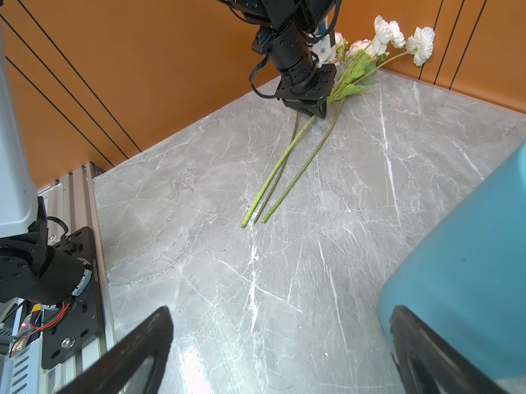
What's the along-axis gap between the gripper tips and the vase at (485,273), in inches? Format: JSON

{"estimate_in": 0.4}

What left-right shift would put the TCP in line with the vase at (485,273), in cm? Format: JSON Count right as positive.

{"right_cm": 9.3}

